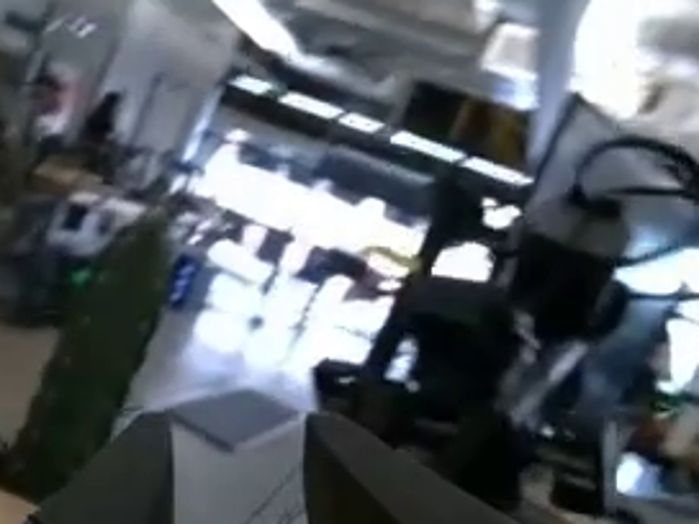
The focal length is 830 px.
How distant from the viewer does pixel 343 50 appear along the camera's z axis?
5012mm

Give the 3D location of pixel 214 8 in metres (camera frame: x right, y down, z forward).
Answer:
(-0.813, -1.500, 4.949)

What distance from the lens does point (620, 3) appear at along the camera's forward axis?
3471mm

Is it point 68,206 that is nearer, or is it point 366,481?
point 366,481

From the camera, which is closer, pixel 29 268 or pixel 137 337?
pixel 137 337

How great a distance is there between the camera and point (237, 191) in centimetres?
497.2

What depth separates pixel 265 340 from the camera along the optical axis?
4.95 metres

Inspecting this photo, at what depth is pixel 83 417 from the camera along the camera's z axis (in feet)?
1.93

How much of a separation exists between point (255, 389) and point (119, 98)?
194.6cm

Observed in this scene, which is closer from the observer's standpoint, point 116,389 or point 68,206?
point 116,389

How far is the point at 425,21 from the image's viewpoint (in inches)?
197.20

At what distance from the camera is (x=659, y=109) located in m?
4.47

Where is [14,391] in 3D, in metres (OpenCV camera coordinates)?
(-1.525, 0.590, 3.566)

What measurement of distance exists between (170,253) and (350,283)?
4368mm

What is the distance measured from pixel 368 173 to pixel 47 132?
1930mm

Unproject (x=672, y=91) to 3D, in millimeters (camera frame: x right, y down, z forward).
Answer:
(1512, -819, 4482)

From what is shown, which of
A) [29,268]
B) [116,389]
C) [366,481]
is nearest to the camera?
[366,481]

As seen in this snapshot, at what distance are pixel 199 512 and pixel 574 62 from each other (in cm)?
248.5

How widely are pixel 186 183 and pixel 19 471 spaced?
4.52 meters

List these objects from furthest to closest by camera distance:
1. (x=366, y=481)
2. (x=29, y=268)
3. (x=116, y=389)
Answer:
(x=29, y=268) > (x=116, y=389) > (x=366, y=481)

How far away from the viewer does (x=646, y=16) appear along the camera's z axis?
3545 mm

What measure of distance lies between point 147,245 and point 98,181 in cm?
455.5

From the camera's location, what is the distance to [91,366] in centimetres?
59.0
